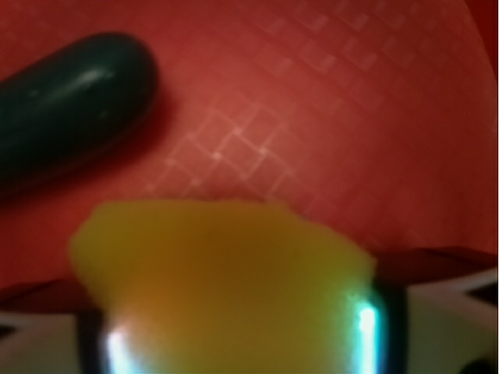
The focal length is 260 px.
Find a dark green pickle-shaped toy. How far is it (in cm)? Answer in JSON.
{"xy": [65, 105], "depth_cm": 4.3}
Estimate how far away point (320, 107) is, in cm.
6.6
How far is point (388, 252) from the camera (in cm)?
6.5
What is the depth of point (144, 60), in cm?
4.6
